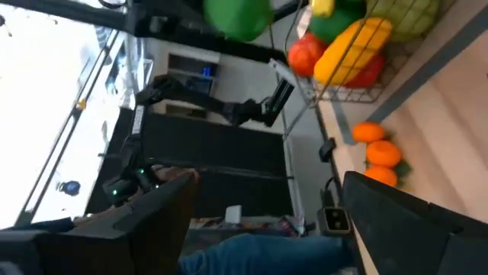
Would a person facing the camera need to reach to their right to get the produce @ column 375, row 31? no
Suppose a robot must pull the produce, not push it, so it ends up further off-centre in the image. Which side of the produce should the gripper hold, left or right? right
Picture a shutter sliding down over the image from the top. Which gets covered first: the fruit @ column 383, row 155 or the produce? the produce
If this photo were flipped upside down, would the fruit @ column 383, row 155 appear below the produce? no
